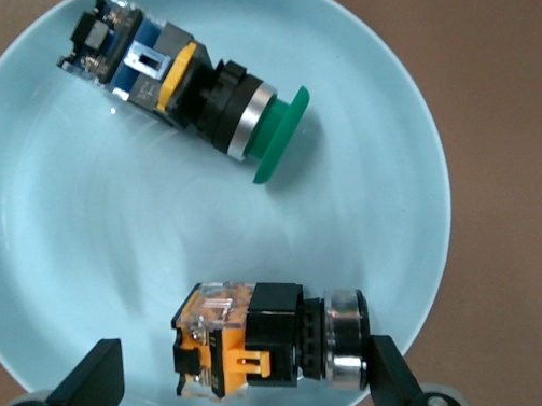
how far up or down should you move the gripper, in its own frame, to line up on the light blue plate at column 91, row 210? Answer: Up: 5.3 cm.
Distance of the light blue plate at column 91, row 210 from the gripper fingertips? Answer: Approximately 8.3 cm.
